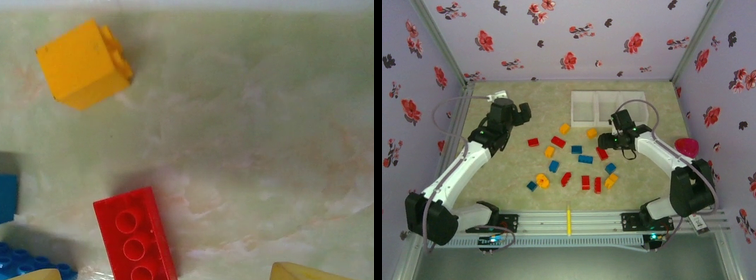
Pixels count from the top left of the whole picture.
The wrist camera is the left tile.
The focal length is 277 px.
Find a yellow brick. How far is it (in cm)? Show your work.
Position in the image: (82, 63)
Edges: (67, 32), (101, 100)
Span in the image = sqrt((101 - 67)^2 + (100 - 32)^2) = 76 px
Actual span ≈ 4.2 cm
Depth = focal length * actual span / span in the image = 277 * 4.2 / 76 = 15.3 cm
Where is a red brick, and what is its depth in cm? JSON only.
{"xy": [135, 247], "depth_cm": 16.1}
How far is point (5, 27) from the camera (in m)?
0.191
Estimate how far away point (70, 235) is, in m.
0.186
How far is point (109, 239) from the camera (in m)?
0.159
